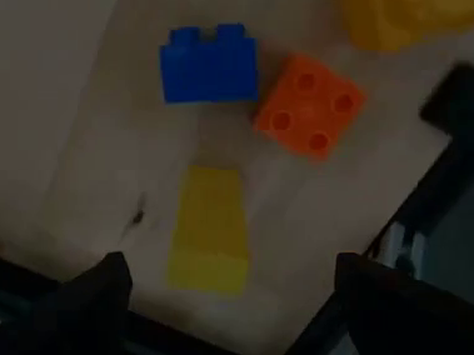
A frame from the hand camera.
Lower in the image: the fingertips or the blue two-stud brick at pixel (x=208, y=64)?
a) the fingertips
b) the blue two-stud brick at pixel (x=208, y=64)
a)
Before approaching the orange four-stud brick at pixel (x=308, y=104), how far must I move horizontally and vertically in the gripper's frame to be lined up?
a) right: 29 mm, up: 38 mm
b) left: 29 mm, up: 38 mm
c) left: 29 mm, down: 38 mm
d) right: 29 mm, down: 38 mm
a)
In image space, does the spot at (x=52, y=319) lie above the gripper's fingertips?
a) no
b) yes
a)
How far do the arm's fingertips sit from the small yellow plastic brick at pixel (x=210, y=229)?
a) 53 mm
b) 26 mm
b)
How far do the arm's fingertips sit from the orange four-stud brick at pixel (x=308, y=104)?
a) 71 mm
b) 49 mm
a)
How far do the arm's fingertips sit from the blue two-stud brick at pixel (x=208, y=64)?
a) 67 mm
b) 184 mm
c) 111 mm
a)
